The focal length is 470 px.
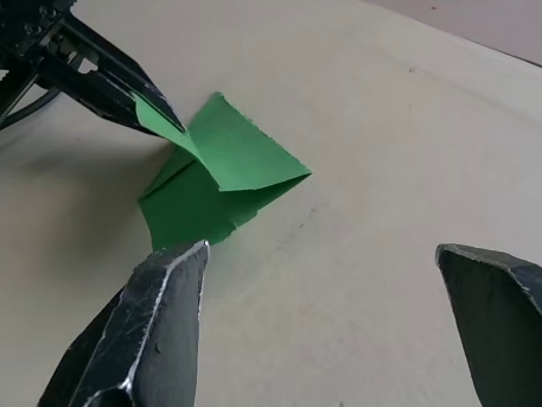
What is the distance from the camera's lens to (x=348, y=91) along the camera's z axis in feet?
0.902

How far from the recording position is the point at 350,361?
0.168 m

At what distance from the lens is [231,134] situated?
9.69 inches

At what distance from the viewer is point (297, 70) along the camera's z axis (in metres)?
0.294

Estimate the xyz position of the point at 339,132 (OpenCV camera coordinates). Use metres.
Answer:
(0.038, -0.039, 0.251)

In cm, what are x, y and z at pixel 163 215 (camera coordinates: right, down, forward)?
(-4.9, 0.5, 21.7)

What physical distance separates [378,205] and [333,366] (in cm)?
7.9

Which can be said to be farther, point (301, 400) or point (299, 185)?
point (299, 185)

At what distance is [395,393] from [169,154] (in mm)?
169

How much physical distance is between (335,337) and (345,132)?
0.388ft

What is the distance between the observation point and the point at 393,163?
0.232 metres

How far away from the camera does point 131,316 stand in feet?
0.228

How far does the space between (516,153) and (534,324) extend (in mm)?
187

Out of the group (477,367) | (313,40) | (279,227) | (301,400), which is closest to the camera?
(477,367)

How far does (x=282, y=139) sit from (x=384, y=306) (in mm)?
110

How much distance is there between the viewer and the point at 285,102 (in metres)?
0.272

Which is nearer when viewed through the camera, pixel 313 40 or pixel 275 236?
pixel 275 236

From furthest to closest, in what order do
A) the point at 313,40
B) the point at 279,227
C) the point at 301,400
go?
the point at 313,40 → the point at 279,227 → the point at 301,400

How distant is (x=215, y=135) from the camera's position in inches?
9.76

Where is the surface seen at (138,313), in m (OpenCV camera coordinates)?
(-0.020, 0.016, 0.069)

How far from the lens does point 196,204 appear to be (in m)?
0.208

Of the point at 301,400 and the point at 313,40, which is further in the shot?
the point at 313,40

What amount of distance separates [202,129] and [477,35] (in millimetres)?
204
